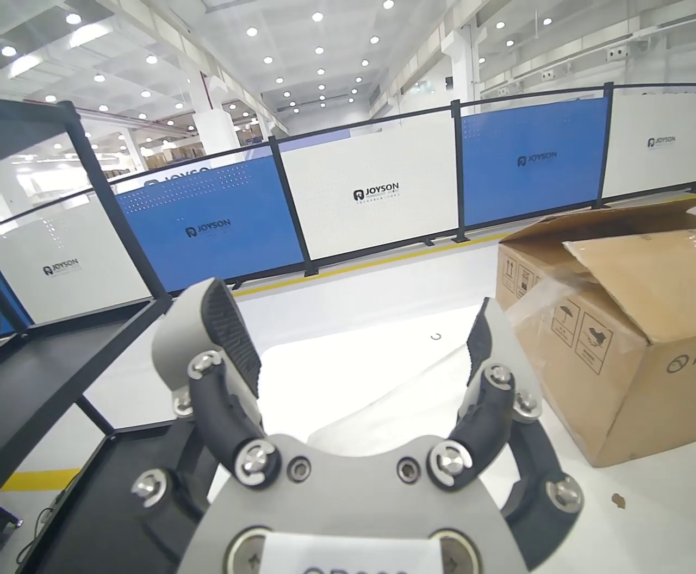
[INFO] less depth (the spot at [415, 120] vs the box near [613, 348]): The box near [613, 348].
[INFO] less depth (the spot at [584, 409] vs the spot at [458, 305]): The spot at [584, 409].
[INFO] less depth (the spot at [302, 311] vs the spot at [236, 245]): The spot at [302, 311].
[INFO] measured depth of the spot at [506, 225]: 8.2 ft.
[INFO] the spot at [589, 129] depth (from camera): 6.9 ft.
